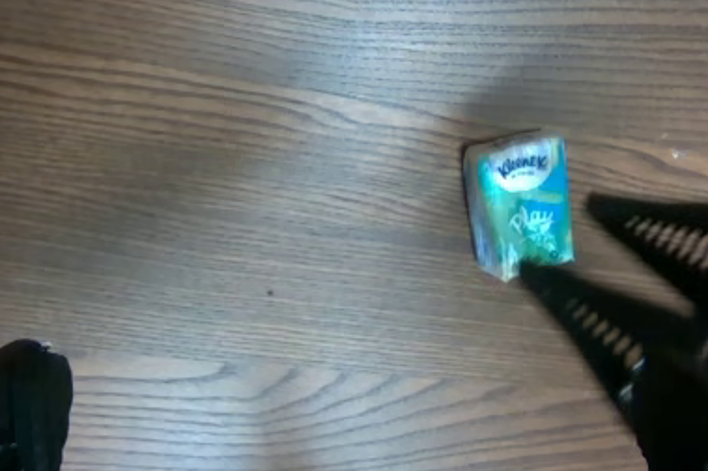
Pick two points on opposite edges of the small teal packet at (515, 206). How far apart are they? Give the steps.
Real size ≈ 5.3 cm
Opposite edges: (469, 211), (568, 201)
Size in the image = sqrt((568 - 469)^2 + (211 - 201)^2) = 100 px
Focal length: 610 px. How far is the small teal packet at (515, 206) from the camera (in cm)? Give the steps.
Depth = focal length * real size / size in the image = 610 * 5.3 / 100 = 32.3 cm
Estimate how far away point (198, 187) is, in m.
0.33
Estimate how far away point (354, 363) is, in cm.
36.3
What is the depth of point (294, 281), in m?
0.35
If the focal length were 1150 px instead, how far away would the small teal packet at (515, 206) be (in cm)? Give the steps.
Depth = focal length * real size / size in the image = 1150 * 5.3 / 100 = 61.0 cm
